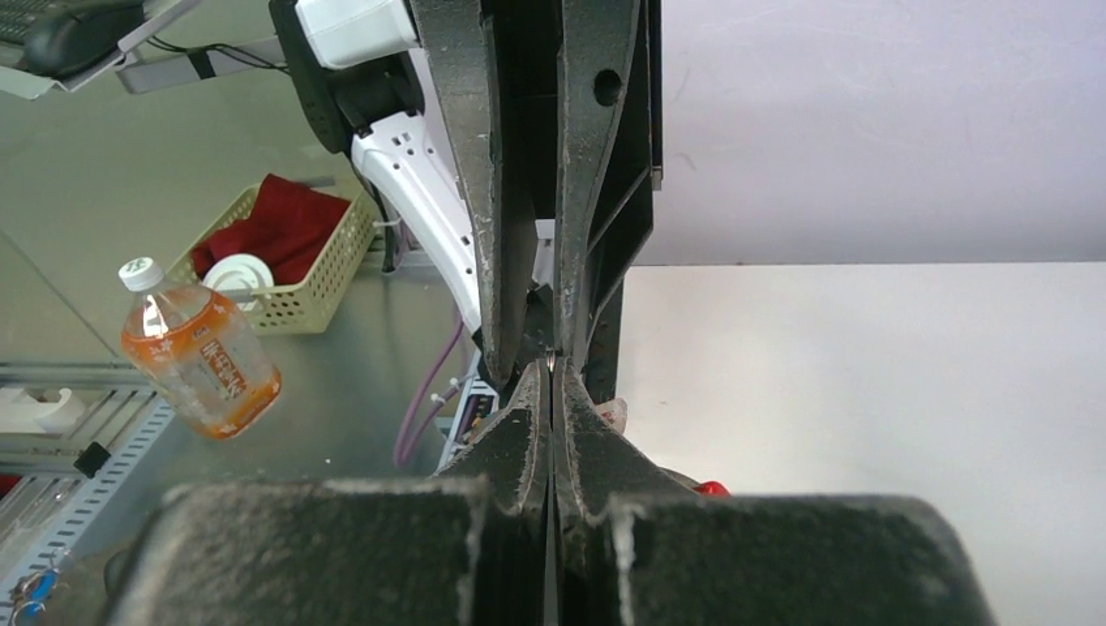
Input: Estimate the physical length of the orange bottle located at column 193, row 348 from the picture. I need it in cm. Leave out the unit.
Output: 19.5
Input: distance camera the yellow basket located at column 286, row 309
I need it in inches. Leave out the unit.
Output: 27.0
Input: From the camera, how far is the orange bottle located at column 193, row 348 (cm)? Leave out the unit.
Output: 52.5
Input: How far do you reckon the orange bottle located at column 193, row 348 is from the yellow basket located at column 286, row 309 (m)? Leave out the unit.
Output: 0.165
